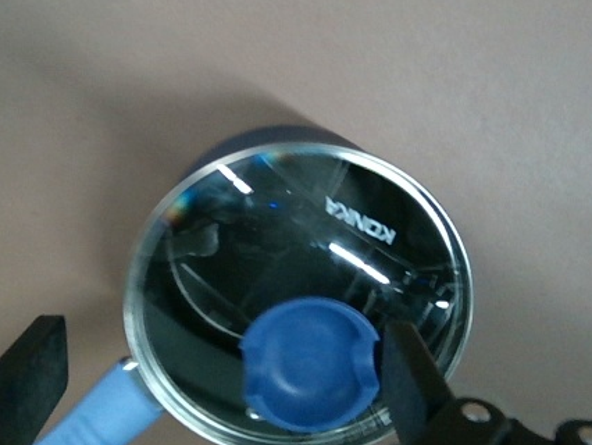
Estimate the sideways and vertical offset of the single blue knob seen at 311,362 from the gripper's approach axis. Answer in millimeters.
Right: 31 mm, down: 30 mm.

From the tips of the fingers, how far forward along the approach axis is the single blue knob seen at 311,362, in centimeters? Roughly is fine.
About 5 cm.

